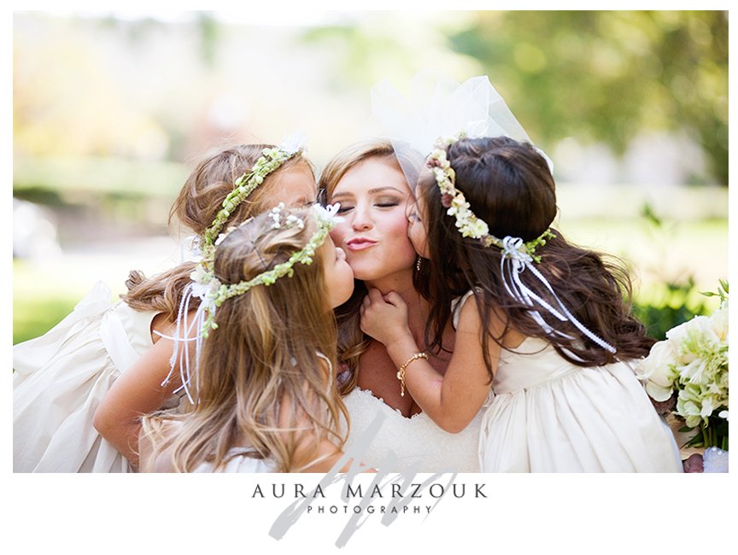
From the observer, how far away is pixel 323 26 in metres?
7.41

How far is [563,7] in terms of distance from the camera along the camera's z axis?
2.80 m

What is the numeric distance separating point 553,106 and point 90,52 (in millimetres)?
4496

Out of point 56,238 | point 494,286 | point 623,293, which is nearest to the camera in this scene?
point 494,286

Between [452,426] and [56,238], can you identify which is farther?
[56,238]

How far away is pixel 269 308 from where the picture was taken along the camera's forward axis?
233 centimetres

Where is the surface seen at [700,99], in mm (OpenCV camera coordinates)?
(2420, -1299, 5406)

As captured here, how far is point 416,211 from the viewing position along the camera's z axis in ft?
8.66

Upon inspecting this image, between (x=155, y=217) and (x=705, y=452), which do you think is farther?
(x=155, y=217)

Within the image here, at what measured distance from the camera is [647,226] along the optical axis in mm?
4508

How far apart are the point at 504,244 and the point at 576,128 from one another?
18.8 ft

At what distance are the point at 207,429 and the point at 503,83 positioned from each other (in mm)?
6386

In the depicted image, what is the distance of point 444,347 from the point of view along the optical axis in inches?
110

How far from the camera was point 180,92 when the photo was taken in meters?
7.63

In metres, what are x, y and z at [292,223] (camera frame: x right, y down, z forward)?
(-0.24, -0.17, 2.36)

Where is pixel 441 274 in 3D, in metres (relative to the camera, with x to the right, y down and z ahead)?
(0.25, -0.01, 2.61)

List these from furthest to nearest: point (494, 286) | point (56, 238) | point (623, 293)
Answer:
1. point (56, 238)
2. point (623, 293)
3. point (494, 286)

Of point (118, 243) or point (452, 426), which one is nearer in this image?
point (452, 426)

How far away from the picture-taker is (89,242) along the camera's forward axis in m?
6.97

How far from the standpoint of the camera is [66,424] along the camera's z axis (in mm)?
2656

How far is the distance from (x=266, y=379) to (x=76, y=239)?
17.2 ft

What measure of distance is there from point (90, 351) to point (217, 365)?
2.32 ft

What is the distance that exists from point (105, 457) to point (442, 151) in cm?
160
